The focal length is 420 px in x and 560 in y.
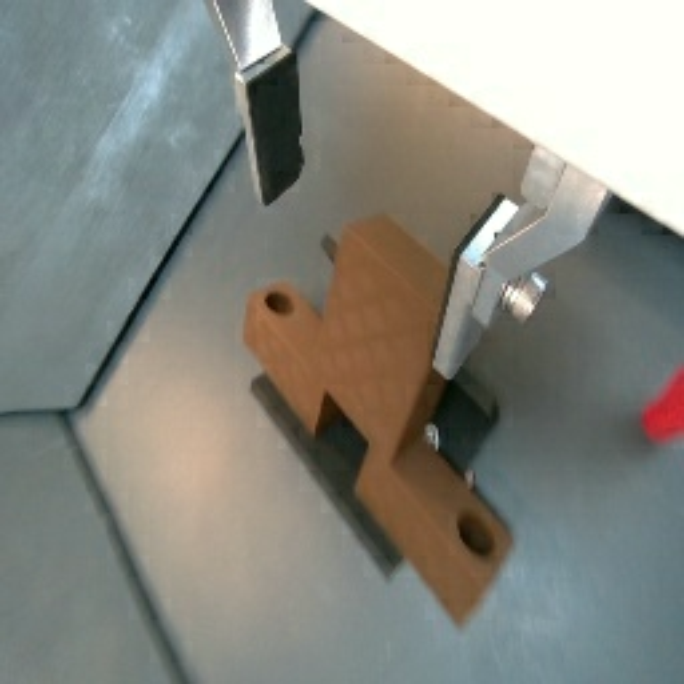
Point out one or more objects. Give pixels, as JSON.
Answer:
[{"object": "dark fixture", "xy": [468, 412]}]

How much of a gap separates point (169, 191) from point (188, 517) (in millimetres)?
197

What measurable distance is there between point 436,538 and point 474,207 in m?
0.160

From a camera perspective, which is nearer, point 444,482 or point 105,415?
point 444,482

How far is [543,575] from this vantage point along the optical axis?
0.217m

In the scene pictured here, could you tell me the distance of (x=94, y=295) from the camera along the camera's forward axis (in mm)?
348

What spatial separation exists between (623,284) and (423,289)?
0.443ft

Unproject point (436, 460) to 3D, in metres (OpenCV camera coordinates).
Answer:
(0.054, 0.047, 0.218)

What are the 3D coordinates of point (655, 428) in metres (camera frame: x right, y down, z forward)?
(0.154, 0.031, 0.198)

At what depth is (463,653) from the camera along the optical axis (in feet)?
0.733

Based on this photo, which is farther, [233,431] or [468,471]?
[233,431]

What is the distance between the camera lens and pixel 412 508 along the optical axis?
0.202 metres

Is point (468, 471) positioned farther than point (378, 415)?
Yes

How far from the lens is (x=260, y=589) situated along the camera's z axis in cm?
27.3

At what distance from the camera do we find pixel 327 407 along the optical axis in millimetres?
242

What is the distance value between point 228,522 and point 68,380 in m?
0.181

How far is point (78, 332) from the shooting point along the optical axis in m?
0.350

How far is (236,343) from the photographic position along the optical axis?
0.318 m
